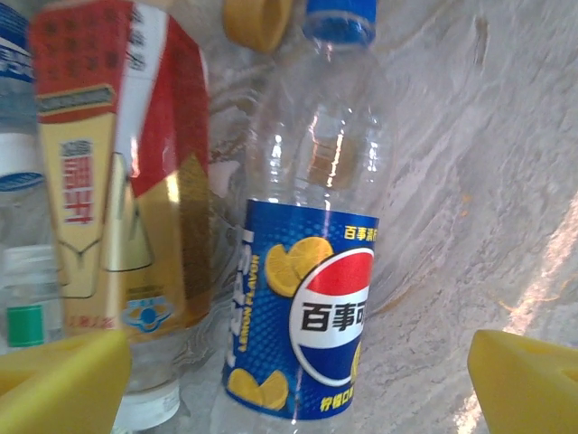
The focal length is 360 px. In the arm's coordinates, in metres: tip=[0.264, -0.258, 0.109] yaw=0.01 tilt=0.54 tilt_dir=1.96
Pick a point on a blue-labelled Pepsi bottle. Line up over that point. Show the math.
Blue-labelled Pepsi bottle: at (308, 308)
Where the gripper would land: (315, 325)
Offset right in the image ≈ -0.002 m
Offset up in the image ≈ 0.006 m
Image right, in the arm's axes = (cos(yaw), sin(yaw)) = (cos(0.01), sin(0.01)) = (1.000, 0.010)
Image up, in the arm's axes = (-sin(yaw), cos(yaw)) = (-0.010, 1.000)
Move = offset right × image right + offset up × image up = -0.002 × (1.000, 0.010) + 0.006 × (-0.010, 1.000) = (-0.002, 0.006) m
New position = tip + move = (0.264, -0.258) + (-0.002, 0.006) = (0.262, -0.252) m
Length of the move = √((-0.002)² + 0.006²) = 0.006 m
Already lined up (within 0.02 m)? 0.006 < 0.02, so yes
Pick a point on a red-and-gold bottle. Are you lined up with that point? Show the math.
Red-and-gold bottle: at (117, 180)
Where the gripper would land: (315, 325)
Offset right in the image ≈ -0.076 m
Offset up in the image ≈ 0.052 m
Image right, in the arm's axes = (cos(yaw), sin(yaw)) = (cos(0.01), sin(0.01)) = (1.000, 0.010)
Image up, in the arm's axes = (-sin(yaw), cos(yaw)) = (-0.010, 1.000)
Move = offset right × image right + offset up × image up = -0.076 × (1.000, 0.010) + 0.052 × (-0.010, 1.000) = (-0.077, 0.051) m
New position = tip + move = (0.264, -0.258) + (-0.077, 0.051) = (0.187, -0.207) m
Length of the move = √((-0.077)² + 0.051²) = 0.092 m
Lined up (within 0.02 m)? 0.092 ≥ 0.02, so no
